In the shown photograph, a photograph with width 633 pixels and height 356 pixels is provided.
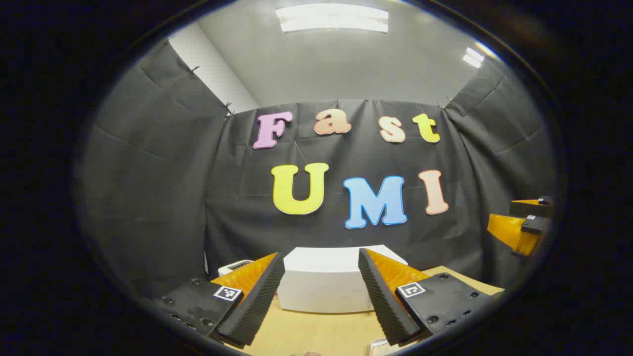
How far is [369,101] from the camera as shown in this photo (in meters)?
1.092

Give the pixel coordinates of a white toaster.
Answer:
[233, 267]

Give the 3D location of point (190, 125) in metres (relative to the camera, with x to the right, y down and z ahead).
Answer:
(-0.875, -0.439, 0.761)

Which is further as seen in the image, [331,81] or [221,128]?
[331,81]

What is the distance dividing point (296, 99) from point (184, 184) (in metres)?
2.376

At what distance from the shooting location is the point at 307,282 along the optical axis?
0.402 meters

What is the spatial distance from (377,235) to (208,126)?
1448mm

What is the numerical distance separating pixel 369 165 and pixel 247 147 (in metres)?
0.858

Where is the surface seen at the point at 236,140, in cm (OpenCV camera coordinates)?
(-62.6, -36.0, 108.2)

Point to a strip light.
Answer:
(332, 18)

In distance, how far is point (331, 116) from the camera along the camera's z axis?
107.1 centimetres

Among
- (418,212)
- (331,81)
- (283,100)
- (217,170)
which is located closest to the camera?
(418,212)

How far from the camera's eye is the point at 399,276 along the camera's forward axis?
8.4cm

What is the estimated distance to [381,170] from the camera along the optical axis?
0.903 m

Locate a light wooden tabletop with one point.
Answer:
[316, 331]

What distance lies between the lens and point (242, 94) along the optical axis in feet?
6.274

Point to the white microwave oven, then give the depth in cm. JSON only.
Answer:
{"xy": [322, 287], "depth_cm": 39.5}

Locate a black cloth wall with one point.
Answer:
(163,198)

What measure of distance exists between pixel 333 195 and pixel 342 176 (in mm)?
138

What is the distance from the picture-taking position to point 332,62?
159.0 cm

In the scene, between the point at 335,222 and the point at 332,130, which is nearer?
the point at 335,222

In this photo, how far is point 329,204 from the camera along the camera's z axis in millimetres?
878
